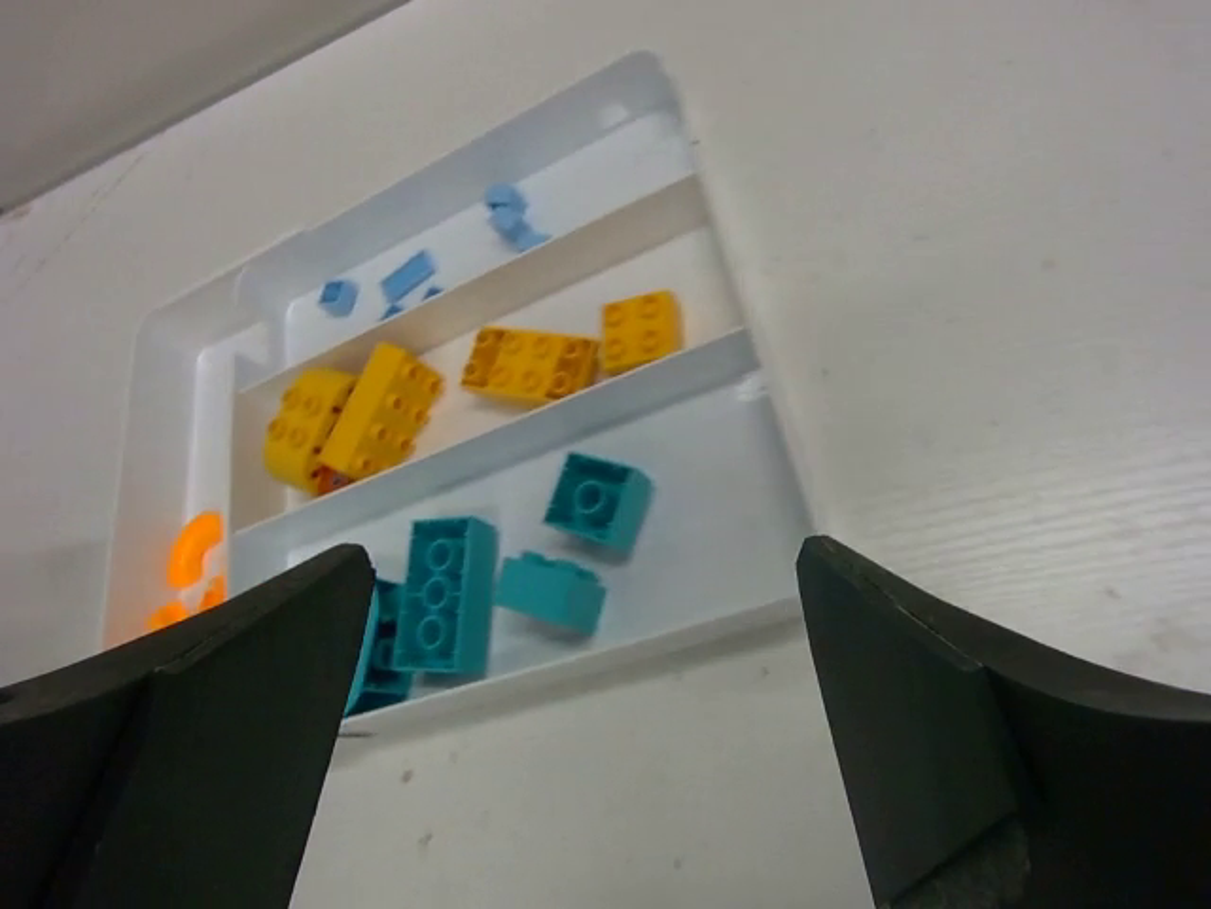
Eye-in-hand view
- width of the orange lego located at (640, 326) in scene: 1.3 inches
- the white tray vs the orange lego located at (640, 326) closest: the orange lego
